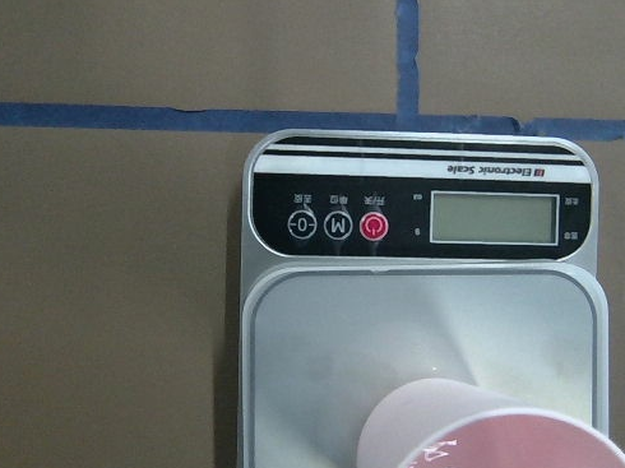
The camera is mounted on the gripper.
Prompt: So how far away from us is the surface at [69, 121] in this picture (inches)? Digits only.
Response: 10.3

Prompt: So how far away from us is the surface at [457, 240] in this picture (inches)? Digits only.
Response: 9.5

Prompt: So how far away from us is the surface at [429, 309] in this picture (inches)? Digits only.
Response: 9.0

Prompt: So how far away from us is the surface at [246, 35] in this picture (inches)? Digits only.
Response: 10.3

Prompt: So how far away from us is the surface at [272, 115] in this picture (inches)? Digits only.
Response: 10.3

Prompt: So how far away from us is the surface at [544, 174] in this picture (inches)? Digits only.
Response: 9.6

